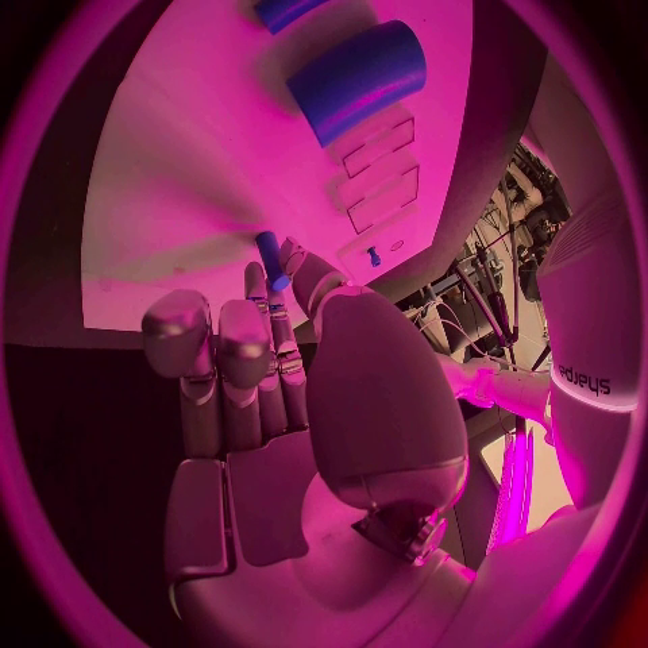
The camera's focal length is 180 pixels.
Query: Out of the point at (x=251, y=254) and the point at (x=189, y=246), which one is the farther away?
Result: the point at (x=251, y=254)
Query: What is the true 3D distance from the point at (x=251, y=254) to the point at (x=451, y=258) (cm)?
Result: 58.0 cm
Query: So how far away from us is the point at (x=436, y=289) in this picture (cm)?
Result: 119.4 cm
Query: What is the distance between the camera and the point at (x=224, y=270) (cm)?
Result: 16.1 cm
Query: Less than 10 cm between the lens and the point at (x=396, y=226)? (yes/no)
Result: no
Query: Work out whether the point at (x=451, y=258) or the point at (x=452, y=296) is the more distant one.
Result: the point at (x=452, y=296)
